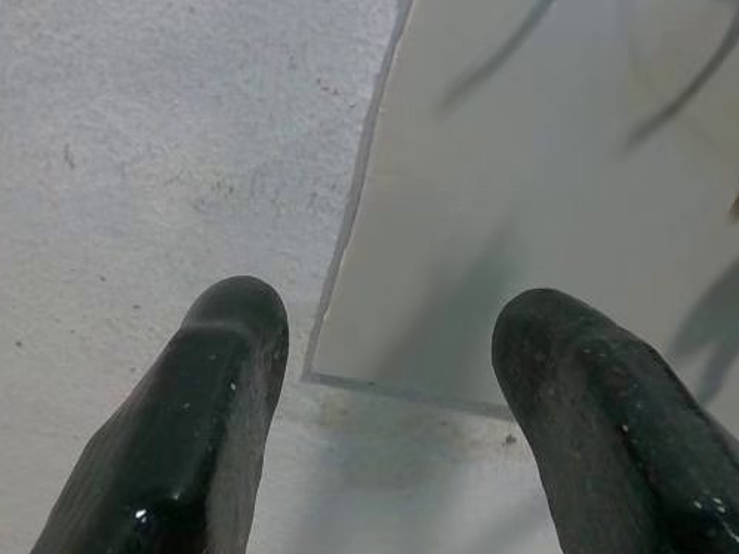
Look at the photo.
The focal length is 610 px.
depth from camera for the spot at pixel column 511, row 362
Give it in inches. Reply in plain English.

The distance from the camera to the spot at pixel column 511, row 362 is 4.0 in.

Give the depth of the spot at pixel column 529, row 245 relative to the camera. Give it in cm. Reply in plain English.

In camera coordinates, the spot at pixel column 529, row 245 has a depth of 22.5 cm.

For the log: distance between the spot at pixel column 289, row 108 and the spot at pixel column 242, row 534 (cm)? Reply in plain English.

As the crow flies, the spot at pixel column 289, row 108 to the spot at pixel column 242, row 534 is 15.4 cm.

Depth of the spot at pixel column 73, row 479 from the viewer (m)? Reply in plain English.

The camera sees the spot at pixel column 73, row 479 at a depth of 0.063 m.

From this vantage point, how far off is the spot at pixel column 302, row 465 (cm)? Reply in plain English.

The distance from the camera to the spot at pixel column 302, row 465 is 26.7 cm.

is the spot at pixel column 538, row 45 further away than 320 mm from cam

no

